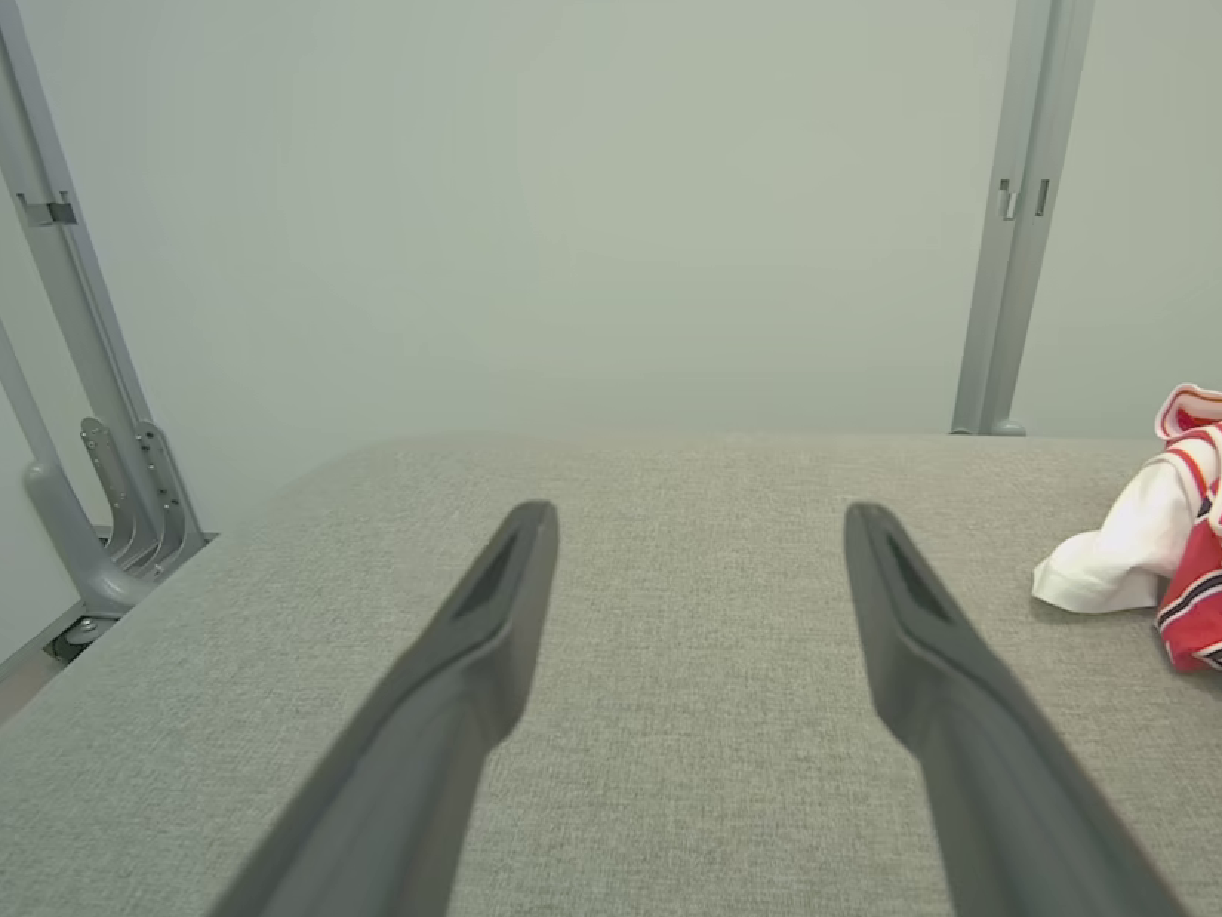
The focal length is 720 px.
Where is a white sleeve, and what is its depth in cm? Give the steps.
Location: (1096, 578)
Opposite edges: (1070, 609), (1192, 497)
Apparent span = sqrt((1192 - 1070)**2 + (609 - 497)**2) = 166 px
Physical span ~ 7.1 cm
Depth = focal length * physical span / apparent span = 720 * 7.1 / 166 = 30.8 cm
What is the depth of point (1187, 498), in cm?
30.1
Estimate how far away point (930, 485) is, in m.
0.422
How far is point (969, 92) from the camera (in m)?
0.670
